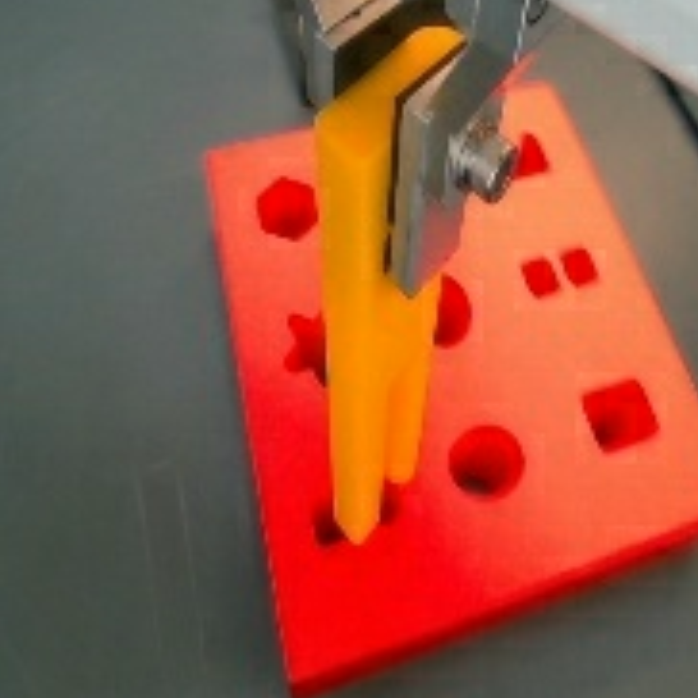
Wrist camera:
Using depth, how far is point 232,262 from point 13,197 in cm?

18 centimetres

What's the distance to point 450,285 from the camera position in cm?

33 centimetres

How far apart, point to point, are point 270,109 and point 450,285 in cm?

19 centimetres

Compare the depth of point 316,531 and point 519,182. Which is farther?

Point 519,182

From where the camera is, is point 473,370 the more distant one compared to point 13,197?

No

